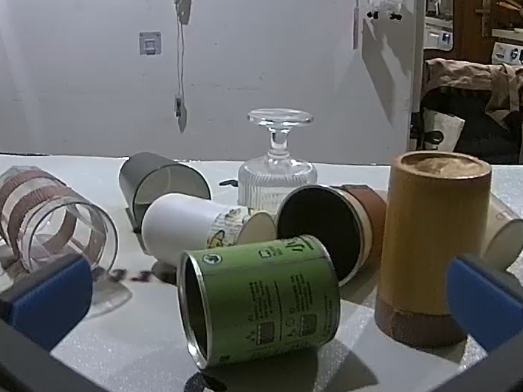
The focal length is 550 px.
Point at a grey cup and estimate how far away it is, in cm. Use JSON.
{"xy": [163, 183], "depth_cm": 47.4}
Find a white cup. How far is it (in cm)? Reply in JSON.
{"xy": [207, 227], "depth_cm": 39.9}
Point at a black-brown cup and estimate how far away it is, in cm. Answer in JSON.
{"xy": [333, 227], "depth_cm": 40.9}
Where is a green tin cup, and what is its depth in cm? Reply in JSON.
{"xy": [259, 301], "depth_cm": 29.2}
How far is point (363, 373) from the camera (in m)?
0.306
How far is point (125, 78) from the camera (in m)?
1.329
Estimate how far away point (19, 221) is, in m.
0.377
